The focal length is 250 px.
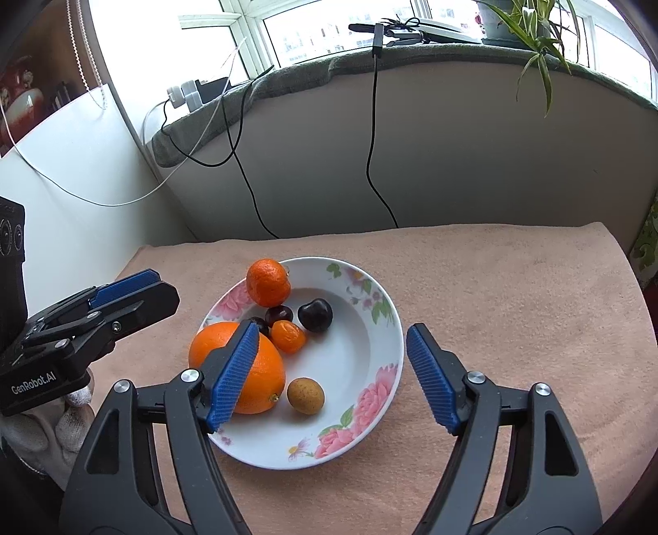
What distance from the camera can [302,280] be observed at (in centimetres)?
23.1

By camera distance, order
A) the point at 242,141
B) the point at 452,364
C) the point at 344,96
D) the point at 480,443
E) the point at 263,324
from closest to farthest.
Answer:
the point at 480,443 < the point at 452,364 < the point at 263,324 < the point at 344,96 < the point at 242,141

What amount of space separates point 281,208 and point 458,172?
31.2 centimetres

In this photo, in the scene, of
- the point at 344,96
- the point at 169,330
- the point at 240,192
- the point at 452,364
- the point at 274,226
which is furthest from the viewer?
the point at 274,226

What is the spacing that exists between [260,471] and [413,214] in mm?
406

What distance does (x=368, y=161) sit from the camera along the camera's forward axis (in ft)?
1.129

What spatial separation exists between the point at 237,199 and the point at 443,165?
0.377 meters

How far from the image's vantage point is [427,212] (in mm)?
398

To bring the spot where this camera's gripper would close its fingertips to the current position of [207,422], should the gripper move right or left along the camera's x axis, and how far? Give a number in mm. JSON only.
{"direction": "left", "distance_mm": 38}

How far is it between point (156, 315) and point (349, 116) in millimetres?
332

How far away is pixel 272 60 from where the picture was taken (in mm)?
853

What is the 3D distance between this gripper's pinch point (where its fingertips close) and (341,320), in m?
0.075

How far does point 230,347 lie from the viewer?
0.092m

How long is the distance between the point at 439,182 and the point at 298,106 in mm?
240

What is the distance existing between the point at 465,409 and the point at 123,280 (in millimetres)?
211

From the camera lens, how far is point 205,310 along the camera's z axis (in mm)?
270

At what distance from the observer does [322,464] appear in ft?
0.434

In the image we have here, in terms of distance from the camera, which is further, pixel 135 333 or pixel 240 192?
pixel 240 192

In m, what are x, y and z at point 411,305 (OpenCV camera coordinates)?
(0.068, 0.039, 0.206)

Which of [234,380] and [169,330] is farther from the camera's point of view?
[169,330]

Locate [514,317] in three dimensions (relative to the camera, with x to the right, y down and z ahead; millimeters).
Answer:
(151, 48, 165)

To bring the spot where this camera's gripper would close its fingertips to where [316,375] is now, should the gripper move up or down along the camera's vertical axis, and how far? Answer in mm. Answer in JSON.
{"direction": "down", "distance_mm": 53}

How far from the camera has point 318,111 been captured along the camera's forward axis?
31.8 cm

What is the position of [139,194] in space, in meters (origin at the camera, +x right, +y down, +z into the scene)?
(-0.439, -0.150, 0.446)

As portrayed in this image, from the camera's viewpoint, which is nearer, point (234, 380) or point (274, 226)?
point (234, 380)

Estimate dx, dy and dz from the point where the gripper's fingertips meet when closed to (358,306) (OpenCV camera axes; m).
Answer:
(0.021, 0.000, 0.068)

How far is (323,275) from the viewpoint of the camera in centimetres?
22.4
